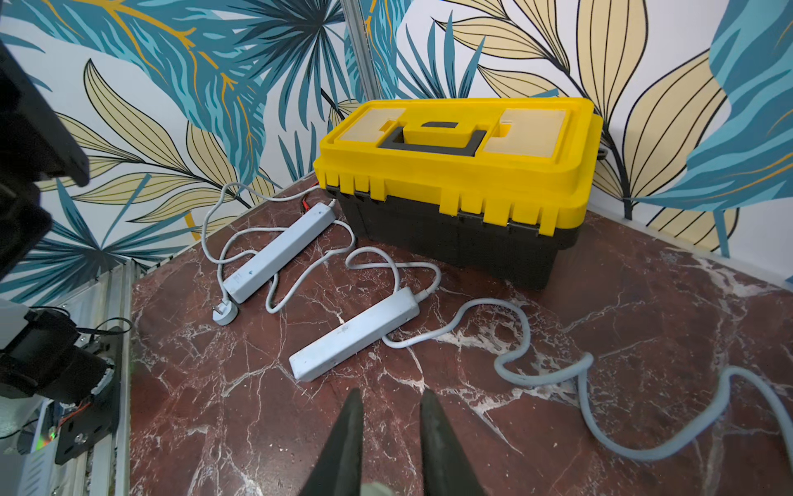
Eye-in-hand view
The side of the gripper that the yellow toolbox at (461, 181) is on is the right.
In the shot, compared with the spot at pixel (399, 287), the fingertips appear lower.
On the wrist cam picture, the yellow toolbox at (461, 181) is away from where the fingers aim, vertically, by 0.3 inches up.
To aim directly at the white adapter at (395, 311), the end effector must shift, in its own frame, down.
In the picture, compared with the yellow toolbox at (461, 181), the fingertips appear lower.
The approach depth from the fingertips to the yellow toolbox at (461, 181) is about 9.5 inches.
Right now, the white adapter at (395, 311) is 10.1 inches from the gripper tips.
